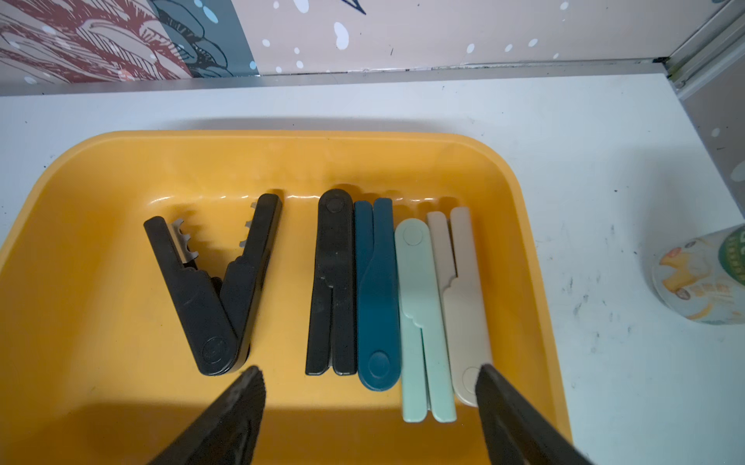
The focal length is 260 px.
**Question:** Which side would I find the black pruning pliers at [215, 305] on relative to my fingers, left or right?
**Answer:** Left.

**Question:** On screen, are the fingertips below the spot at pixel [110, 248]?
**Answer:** Yes.

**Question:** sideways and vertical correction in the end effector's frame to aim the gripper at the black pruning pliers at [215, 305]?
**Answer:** 12.0 cm to the left, 5.0 cm down.

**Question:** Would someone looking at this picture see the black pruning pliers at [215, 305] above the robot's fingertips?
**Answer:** Yes.

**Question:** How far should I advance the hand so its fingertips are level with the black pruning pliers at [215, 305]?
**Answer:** About 9.1 cm.

